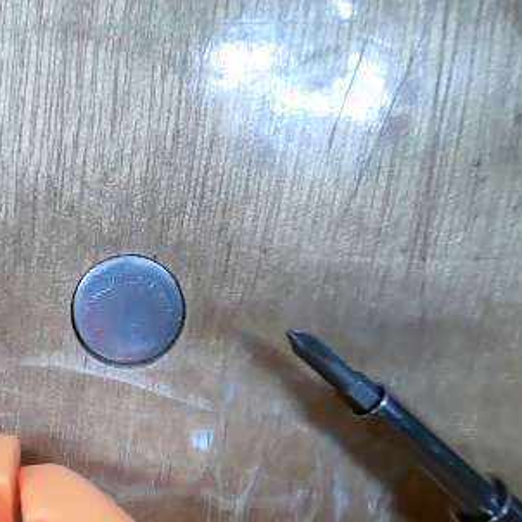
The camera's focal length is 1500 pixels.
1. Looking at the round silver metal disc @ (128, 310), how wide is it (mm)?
~12 mm
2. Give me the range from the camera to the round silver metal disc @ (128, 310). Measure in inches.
~6.2 in
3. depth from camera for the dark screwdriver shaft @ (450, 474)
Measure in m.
~0.156 m
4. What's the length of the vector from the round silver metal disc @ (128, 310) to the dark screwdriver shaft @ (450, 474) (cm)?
~3.8 cm
